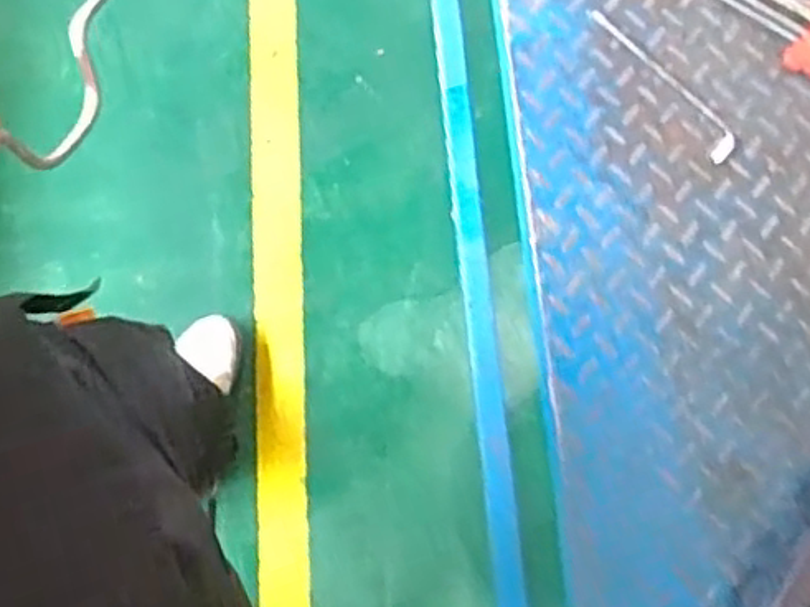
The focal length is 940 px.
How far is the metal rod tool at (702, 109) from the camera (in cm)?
92.8
